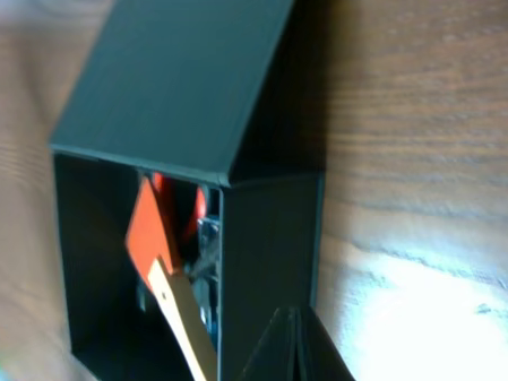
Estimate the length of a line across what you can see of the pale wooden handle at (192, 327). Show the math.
Actual size ≈ 2.2 cm
Endpoints: (176, 335), (203, 323)
Size in the image = sqrt((203 - 176)^2 + (335 - 323)^2) = 30 px
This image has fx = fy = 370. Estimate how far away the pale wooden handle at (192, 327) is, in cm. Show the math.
Depth = focal length * actual size / size in the image = 370 * 2.2 / 30 = 27.1 cm
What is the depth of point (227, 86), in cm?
18.1
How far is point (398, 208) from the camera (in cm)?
20.2
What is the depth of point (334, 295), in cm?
23.7
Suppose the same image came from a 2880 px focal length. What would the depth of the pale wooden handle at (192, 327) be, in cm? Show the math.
Depth = focal length * actual size / size in the image = 2880 * 2.2 / 30 = 211.2 cm
